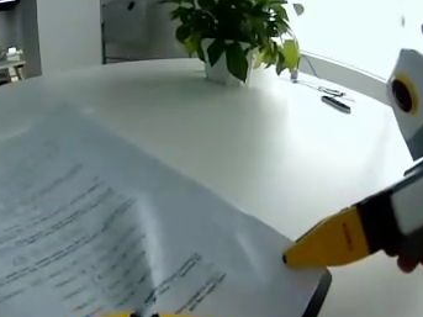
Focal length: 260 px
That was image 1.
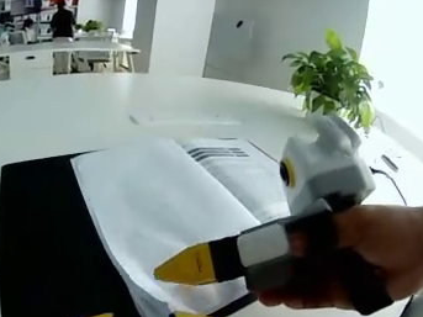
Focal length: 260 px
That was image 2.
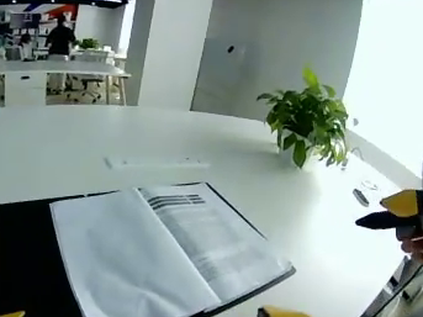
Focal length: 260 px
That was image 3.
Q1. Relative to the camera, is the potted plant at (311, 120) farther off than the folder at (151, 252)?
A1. Yes

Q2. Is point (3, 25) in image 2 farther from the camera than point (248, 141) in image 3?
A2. Yes

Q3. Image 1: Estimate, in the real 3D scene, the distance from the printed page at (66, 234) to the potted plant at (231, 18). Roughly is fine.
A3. About 0.6 m

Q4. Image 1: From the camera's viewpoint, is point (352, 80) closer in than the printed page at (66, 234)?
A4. No

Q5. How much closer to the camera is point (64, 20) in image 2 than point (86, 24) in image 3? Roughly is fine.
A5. 2.2 m

